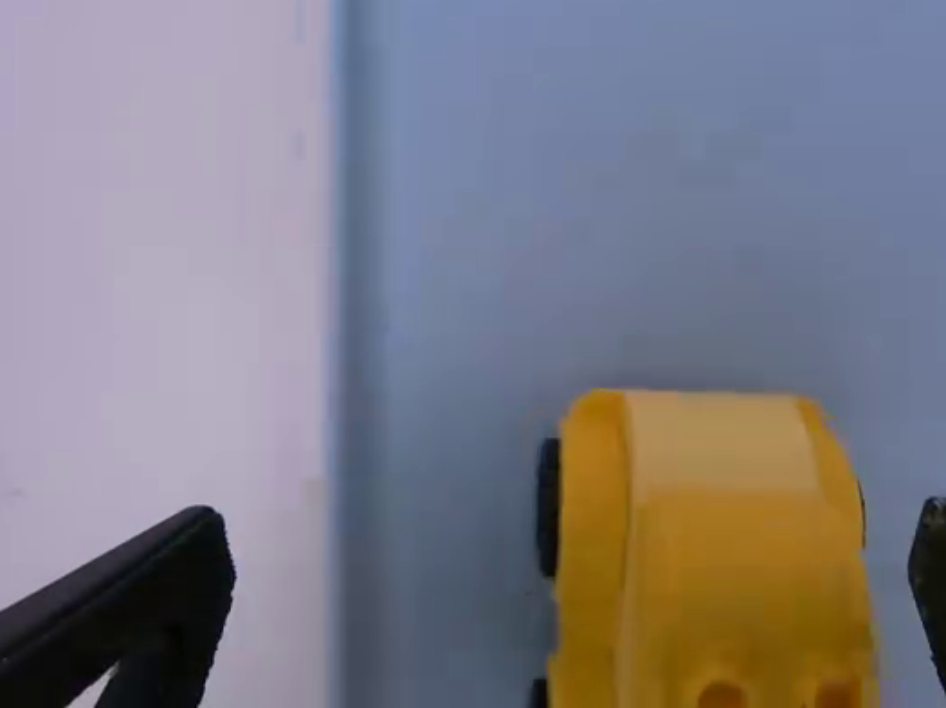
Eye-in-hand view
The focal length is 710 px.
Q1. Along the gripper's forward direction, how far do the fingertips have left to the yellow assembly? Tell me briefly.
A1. 0.4 inches more.

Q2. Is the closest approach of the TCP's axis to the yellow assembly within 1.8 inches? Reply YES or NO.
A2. YES.

